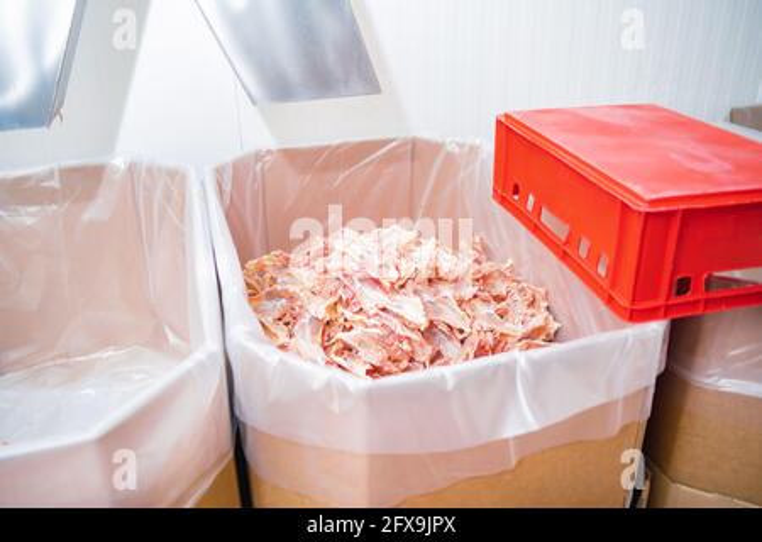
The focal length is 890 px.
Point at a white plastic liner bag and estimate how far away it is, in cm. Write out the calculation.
Location: (414, 397)
Opposite edges: (210, 221), (613, 434)
Apparent size = sqrt((613 - 210)^2 + (434 - 221)^2) = 456 px
Actual size: about 92.0 cm
Depth = focal length * actual size / apparent size = 890 * 92.0 / 456 = 179.6 cm
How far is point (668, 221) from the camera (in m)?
1.71
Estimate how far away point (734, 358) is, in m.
1.95
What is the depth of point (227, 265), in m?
1.98
